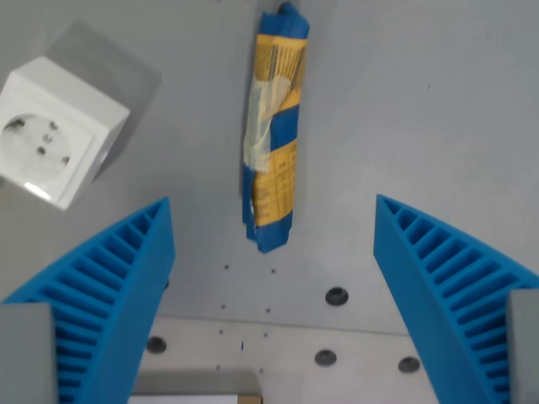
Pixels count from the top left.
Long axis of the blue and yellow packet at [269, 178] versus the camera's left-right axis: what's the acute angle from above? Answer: approximately 87°
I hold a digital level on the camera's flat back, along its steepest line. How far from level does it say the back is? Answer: approximately 24°
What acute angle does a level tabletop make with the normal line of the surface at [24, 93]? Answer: approximately 85°
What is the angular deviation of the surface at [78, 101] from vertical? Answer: approximately 1°
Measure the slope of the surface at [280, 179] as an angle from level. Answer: approximately 45°
